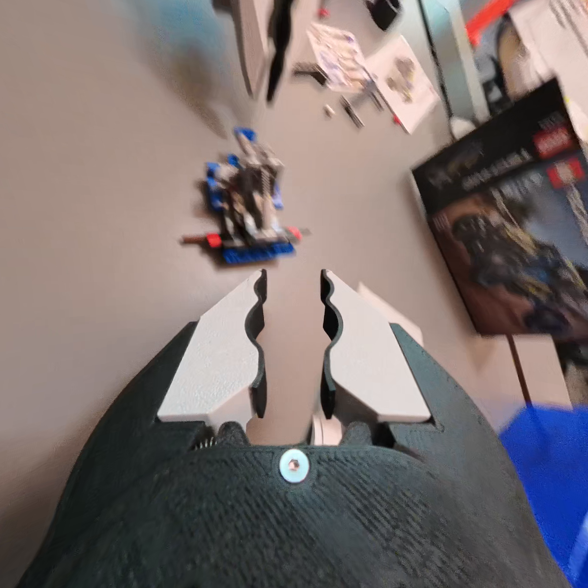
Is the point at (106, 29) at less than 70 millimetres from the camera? no
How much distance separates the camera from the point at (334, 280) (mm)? 120
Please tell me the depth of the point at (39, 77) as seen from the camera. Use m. 0.152
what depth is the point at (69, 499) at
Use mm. 48
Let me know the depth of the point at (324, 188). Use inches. 10.0
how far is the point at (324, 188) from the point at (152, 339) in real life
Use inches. 8.1
